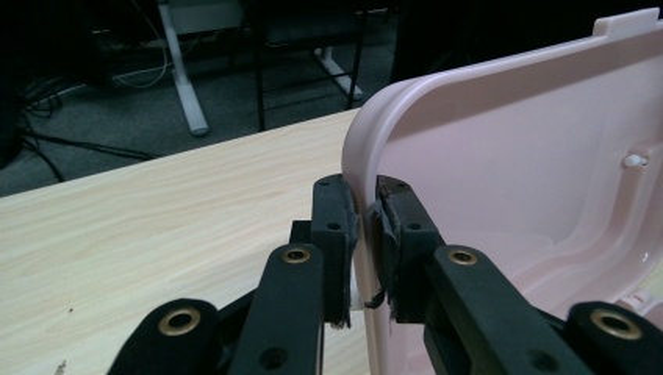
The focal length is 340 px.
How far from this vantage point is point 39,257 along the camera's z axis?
330 mm

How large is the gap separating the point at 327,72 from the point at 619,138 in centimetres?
172.1

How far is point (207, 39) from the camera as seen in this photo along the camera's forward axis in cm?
181.8

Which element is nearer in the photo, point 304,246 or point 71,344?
point 304,246

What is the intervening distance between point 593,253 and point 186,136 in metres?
1.432

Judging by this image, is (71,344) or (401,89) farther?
(71,344)

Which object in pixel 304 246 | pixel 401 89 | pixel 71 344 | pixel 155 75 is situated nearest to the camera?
pixel 304 246

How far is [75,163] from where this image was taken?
49.40 inches

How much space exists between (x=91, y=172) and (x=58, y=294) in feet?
3.714

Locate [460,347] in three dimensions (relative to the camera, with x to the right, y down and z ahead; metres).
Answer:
(0.025, 0.031, 0.065)

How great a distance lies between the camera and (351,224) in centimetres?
8.6

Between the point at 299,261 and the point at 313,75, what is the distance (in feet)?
5.989

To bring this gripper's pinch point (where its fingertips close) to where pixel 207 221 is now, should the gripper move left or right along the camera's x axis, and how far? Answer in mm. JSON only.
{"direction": "left", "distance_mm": 147}

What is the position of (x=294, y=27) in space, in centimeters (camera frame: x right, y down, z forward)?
(-13.1, -57.1, 120.3)

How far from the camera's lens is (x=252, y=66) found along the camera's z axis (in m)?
1.798

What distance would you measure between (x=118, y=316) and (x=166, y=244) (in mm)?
78

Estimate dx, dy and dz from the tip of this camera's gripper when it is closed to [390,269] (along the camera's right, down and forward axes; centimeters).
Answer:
(0.4, 1.2, -3.2)

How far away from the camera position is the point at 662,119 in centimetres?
21.4

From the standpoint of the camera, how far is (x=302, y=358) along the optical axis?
0.157ft

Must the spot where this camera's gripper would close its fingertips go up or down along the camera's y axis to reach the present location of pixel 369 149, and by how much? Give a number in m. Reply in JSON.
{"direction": "up", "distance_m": 0.018}

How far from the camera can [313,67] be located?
6.028 feet

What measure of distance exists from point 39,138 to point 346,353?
1.562 metres

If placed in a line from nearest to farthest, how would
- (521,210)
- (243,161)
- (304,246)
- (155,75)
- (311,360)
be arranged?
(311,360) → (304,246) → (521,210) → (243,161) → (155,75)

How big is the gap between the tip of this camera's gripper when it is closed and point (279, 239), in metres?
0.266

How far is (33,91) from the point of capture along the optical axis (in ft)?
4.883

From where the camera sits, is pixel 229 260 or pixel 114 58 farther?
pixel 114 58

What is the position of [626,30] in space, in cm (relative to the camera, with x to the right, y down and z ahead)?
(13.7, -7.3, 15.7)
